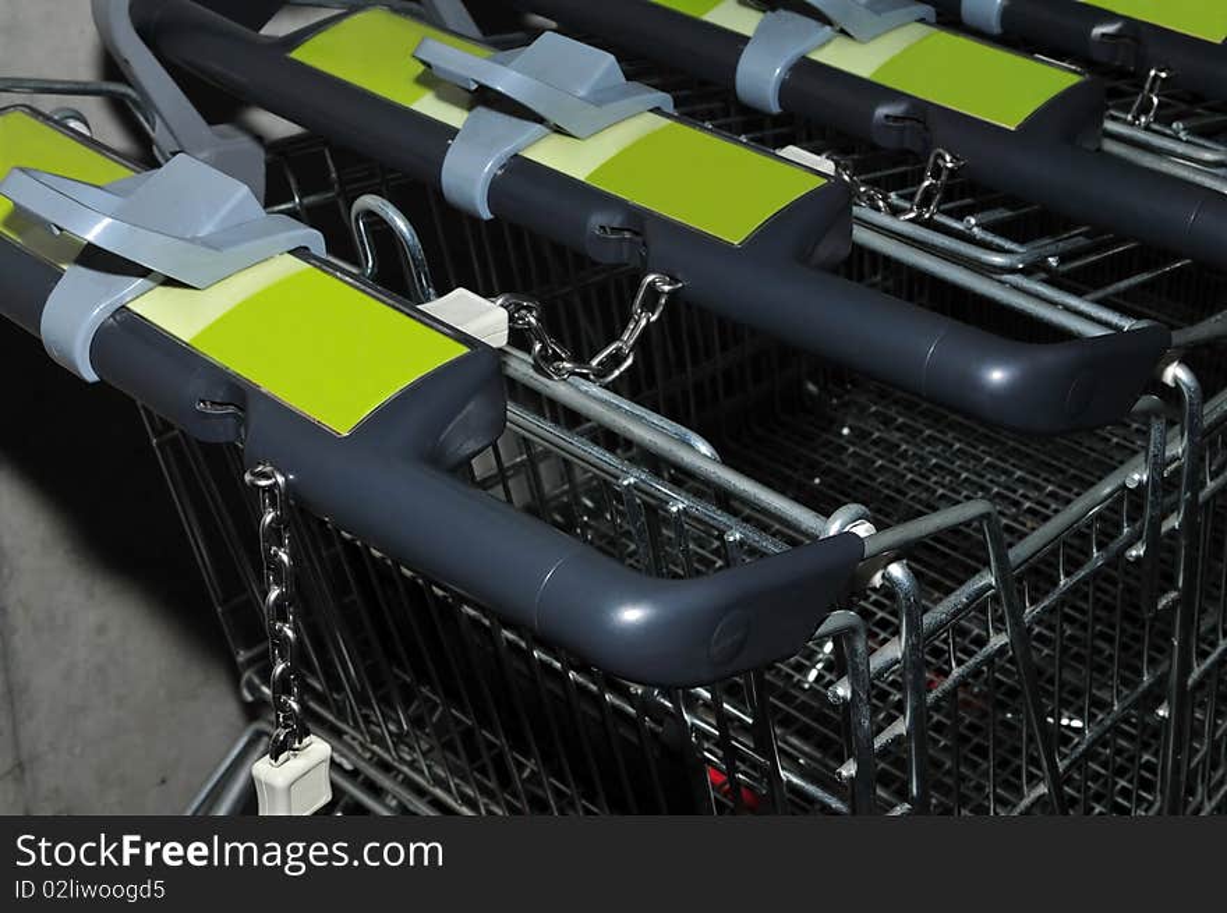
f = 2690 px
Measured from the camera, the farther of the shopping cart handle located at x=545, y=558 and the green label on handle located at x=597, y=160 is the green label on handle.
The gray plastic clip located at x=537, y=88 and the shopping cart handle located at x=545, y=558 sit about 0.3 meters from each other.
